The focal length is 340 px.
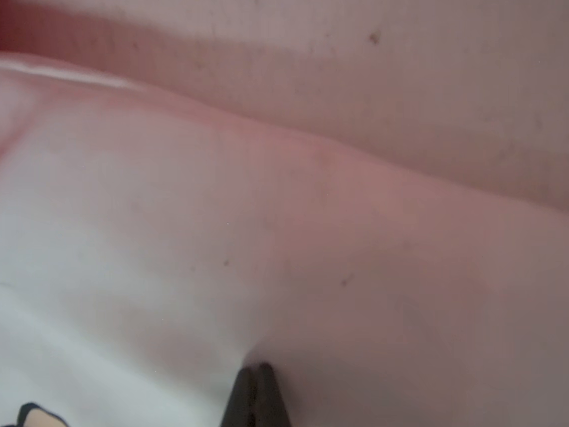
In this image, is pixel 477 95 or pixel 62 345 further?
pixel 62 345

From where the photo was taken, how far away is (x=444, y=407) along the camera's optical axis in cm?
9.0

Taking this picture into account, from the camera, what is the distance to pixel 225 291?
0.09m

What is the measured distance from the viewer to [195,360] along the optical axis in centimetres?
9.9

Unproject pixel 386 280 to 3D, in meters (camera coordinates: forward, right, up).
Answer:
(0.083, 0.024, -0.015)

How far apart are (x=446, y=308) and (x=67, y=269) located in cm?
10.2

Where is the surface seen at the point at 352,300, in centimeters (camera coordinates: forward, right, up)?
(8.6, 1.7, -2.0)

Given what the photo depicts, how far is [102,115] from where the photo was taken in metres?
0.08

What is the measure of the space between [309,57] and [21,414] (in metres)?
0.15

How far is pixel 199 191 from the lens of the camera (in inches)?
3.32

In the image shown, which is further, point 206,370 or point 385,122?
point 206,370

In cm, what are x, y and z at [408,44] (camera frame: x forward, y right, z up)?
(6.8, 2.5, 3.2)

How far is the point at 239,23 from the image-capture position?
0.07 m

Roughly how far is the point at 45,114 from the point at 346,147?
0.07 meters

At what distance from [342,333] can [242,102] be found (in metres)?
0.06

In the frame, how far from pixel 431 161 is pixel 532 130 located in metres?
0.02

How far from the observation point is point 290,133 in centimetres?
7.6

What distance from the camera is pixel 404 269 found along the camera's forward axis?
0.08 meters

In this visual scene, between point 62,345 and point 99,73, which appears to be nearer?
point 99,73

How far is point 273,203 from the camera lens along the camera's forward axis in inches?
3.24

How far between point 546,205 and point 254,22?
7.0 centimetres
